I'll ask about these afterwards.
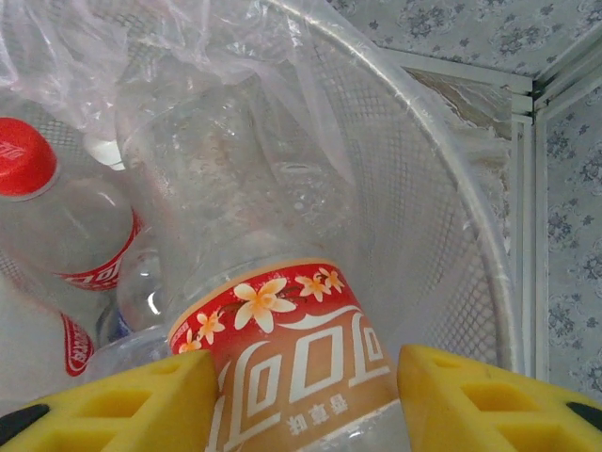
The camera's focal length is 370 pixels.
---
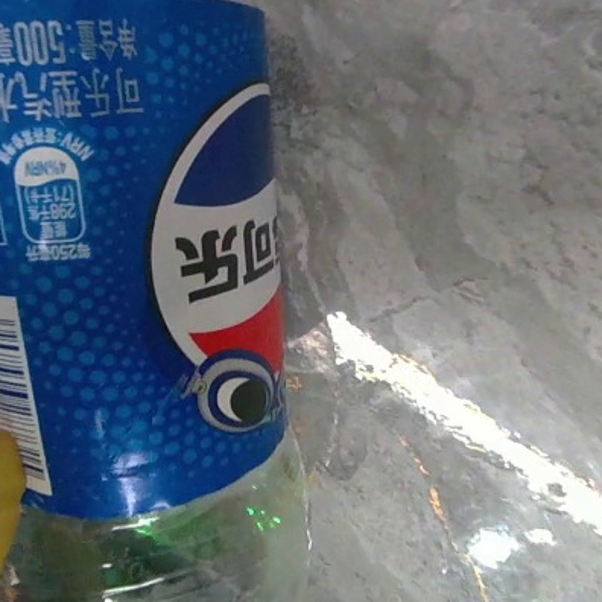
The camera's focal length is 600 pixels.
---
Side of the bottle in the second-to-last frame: left.
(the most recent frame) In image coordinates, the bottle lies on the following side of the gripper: left.
